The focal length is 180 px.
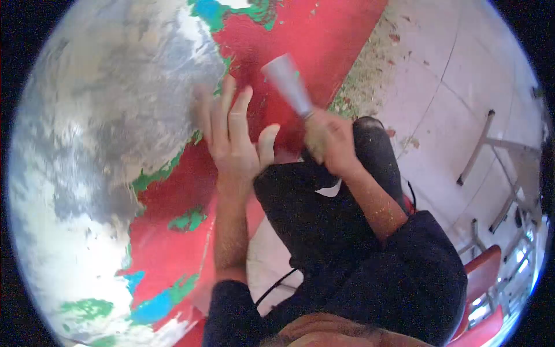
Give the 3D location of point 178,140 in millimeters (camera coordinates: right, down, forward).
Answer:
(-158, -62, 233)

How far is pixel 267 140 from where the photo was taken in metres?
0.212

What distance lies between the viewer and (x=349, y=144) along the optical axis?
0.271 metres

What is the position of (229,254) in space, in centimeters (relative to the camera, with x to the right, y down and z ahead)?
(-10.4, 14.3, 31.7)

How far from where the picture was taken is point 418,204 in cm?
79.2

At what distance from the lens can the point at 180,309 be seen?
91.2 centimetres

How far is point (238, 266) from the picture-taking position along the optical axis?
0.323 metres

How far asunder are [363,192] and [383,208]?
0.193ft

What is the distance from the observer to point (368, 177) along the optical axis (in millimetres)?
296

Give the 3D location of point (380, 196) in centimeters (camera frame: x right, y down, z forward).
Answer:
(18.9, 3.1, 30.5)

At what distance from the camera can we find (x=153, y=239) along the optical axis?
31.6cm

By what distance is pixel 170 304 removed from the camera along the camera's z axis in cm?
55.7

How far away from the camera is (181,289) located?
605 mm
